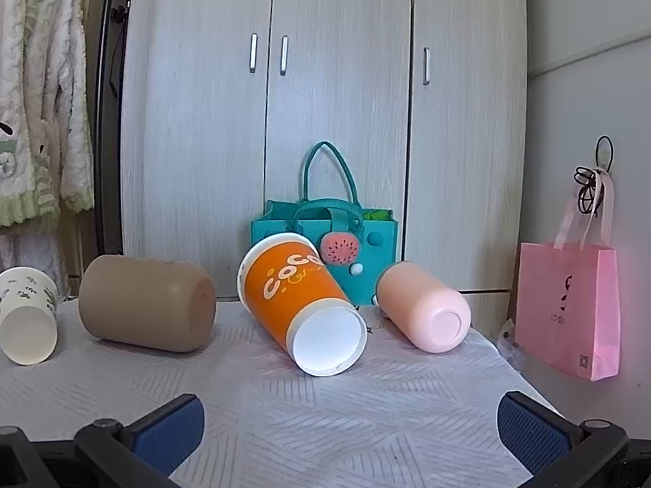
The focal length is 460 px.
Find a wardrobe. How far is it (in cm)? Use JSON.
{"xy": [304, 5], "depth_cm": 93.2}
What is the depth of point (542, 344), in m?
0.980
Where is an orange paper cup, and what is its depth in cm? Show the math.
Location: (287, 288)
Opposite edges: (266, 329), (336, 283)
Apparent size = √((336 − 266)² + (329 − 283)²) = 84 px
Physical size ≈ 6.7 cm
Distance = focal length × physical size ÷ apparent size = 460 × 6.7 ÷ 84 = 36.7 cm
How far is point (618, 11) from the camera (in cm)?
71.5
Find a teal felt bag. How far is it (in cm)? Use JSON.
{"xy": [351, 228], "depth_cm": 90.6}
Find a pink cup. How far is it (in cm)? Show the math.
Location: (433, 316)
Opposite edges: (404, 334), (439, 281)
Apparent size = √((439 − 404)² + (334 − 281)²) = 64 px
Physical size ≈ 5.4 cm
Distance = focal length × physical size ÷ apparent size = 460 × 5.4 ÷ 64 = 38.8 cm
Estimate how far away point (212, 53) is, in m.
0.924
